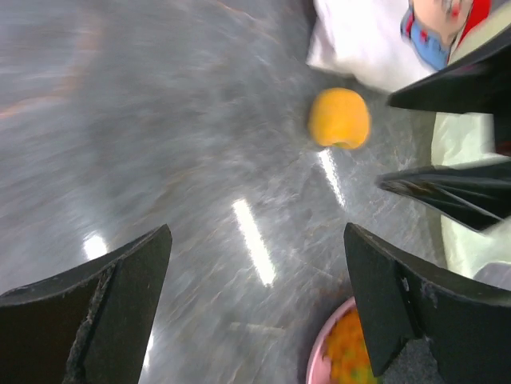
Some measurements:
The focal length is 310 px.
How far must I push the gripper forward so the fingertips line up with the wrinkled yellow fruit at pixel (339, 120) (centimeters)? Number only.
17.0

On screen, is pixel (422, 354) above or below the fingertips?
Below

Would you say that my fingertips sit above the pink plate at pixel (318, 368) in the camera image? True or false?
True

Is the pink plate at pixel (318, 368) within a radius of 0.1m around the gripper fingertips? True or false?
False

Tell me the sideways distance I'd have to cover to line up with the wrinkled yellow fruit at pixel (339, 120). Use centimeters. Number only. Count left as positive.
-8.1

